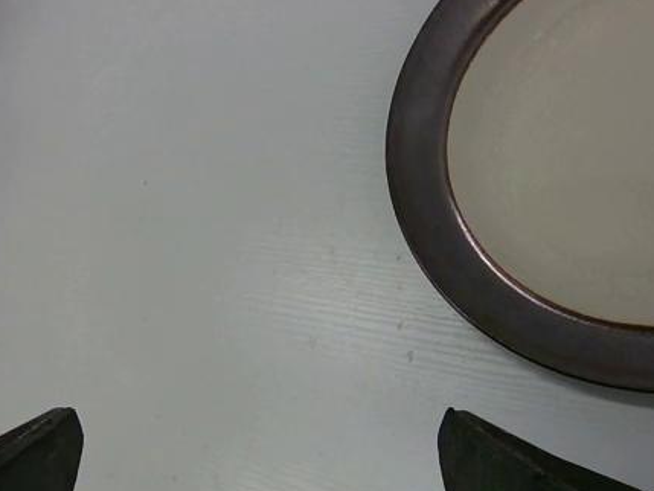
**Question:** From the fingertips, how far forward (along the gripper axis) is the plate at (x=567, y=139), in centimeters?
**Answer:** 16.7 centimeters.

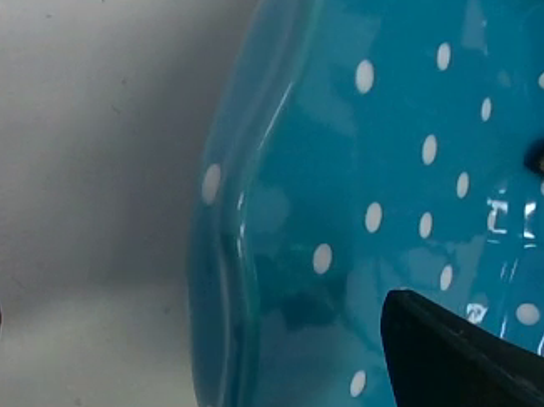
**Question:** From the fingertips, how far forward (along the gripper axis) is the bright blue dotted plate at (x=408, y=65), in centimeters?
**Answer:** 7.5 centimeters.

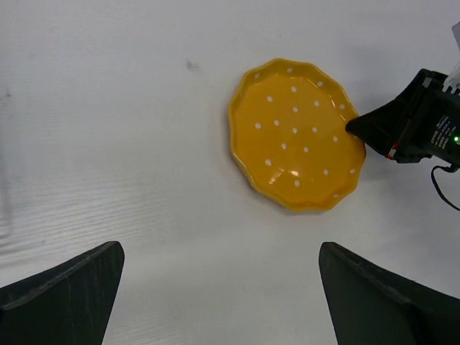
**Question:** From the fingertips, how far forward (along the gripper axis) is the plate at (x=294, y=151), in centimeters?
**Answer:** 23.7 centimeters.

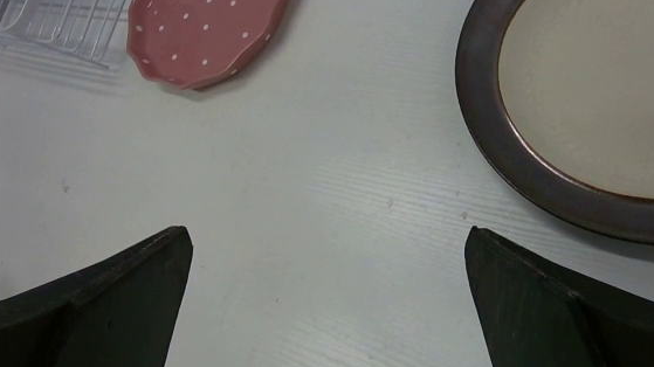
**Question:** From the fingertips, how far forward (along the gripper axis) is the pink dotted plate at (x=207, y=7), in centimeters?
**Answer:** 34.1 centimeters.

